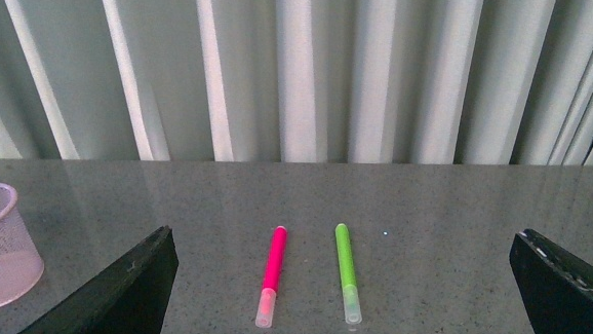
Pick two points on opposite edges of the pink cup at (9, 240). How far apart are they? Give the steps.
True size ≈ 11.9 cm
Edges: (9, 185), (9, 302)
Apparent size = 302 − 185 = 117 px
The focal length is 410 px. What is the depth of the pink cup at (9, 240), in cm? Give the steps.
Distance from the camera = focal length × true size ÷ apparent size = 410 × 11.9 ÷ 117 = 41.7 cm
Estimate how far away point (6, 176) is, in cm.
63.1
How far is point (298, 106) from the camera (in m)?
0.620
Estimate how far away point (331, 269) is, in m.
0.455
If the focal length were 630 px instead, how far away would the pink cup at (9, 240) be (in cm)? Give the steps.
Distance from the camera = focal length × true size ÷ apparent size = 630 × 11.9 ÷ 117 = 64.1 cm
